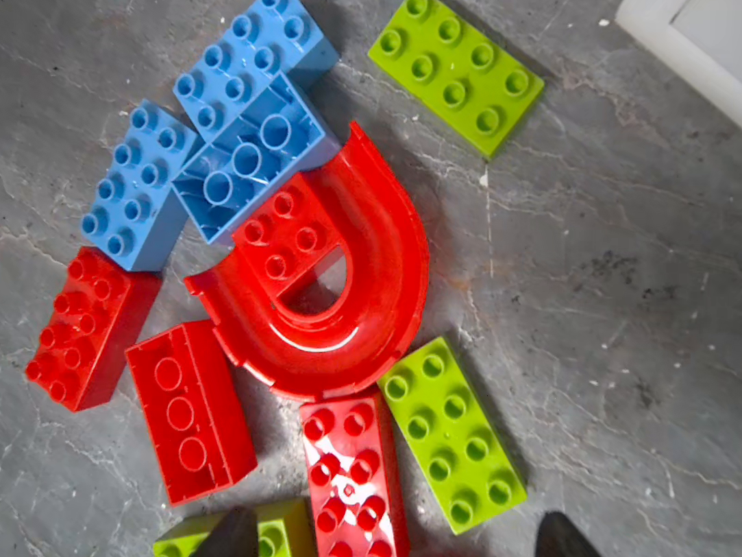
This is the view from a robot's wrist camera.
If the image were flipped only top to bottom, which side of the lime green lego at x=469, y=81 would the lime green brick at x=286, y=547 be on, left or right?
left
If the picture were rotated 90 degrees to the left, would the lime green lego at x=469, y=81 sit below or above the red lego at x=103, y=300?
above
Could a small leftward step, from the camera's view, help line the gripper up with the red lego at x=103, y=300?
yes
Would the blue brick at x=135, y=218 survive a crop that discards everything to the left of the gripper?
no
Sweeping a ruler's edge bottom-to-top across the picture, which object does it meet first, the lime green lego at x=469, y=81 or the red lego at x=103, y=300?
the red lego
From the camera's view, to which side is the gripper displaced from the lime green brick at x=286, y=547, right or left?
right
